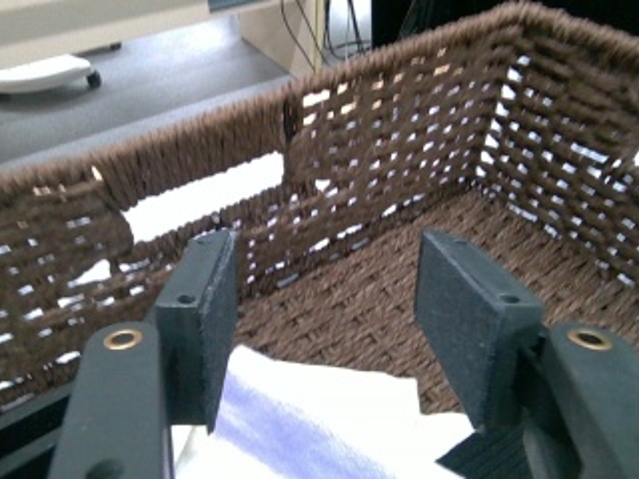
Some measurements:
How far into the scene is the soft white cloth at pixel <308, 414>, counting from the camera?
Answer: 14.2 centimeters
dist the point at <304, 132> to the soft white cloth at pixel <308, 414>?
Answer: 12.2 centimeters
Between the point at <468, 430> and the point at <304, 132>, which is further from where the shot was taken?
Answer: The point at <304, 132>
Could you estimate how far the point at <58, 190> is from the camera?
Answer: 15.0 centimeters
